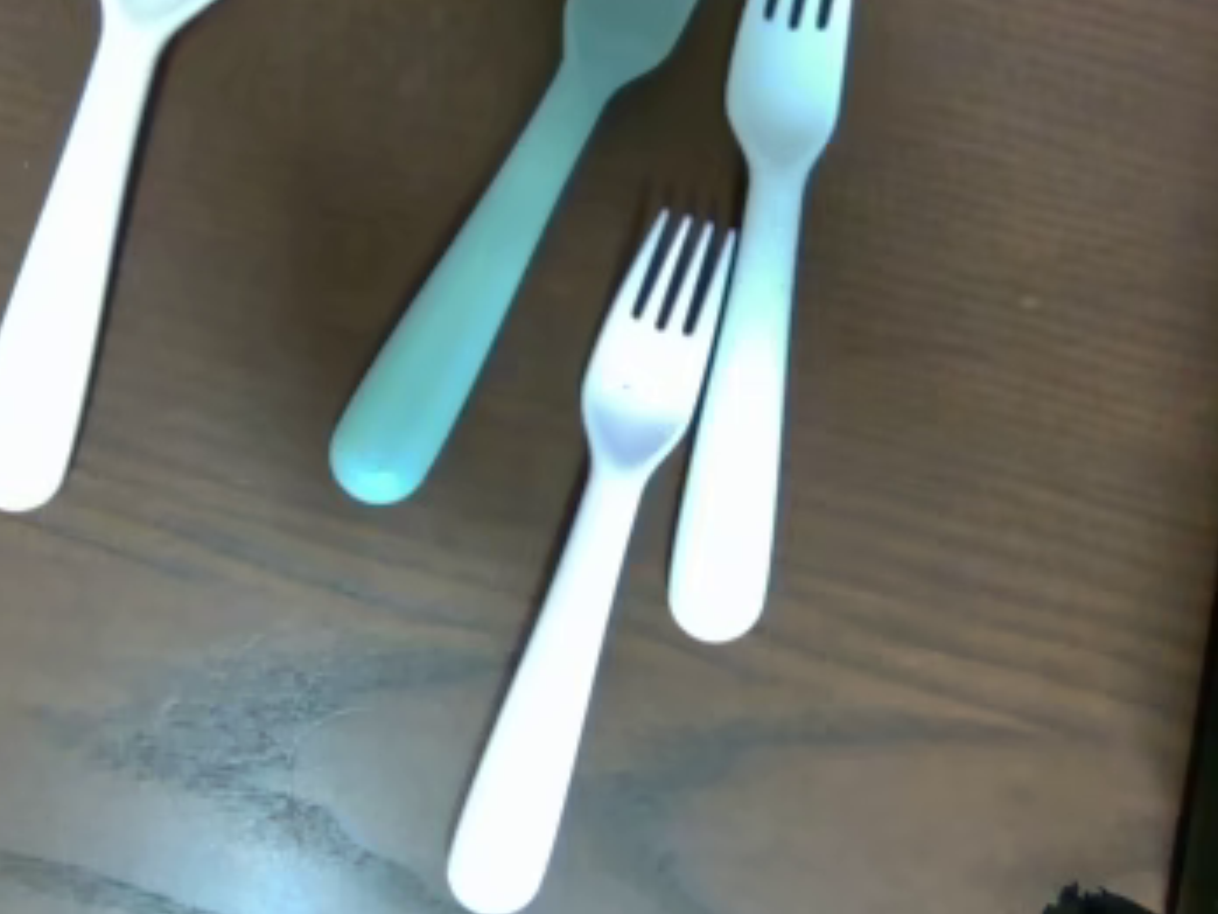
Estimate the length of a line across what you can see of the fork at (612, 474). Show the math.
Actual span ~ 16.3 cm
Opposite edges: (473, 908), (693, 225)
Apparent span = sqrt((693 - 473)**2 + (908 - 225)**2) = 718 px
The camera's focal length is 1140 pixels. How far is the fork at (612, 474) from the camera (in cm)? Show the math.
Depth = focal length * actual span / apparent span = 1140 * 16.3 / 718 = 25.9 cm
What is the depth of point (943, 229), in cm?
26.1
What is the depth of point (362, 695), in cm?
25.8
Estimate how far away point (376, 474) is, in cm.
25.1
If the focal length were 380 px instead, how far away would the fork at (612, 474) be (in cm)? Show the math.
Depth = focal length * actual span / apparent span = 380 * 16.3 / 718 = 8.6 cm
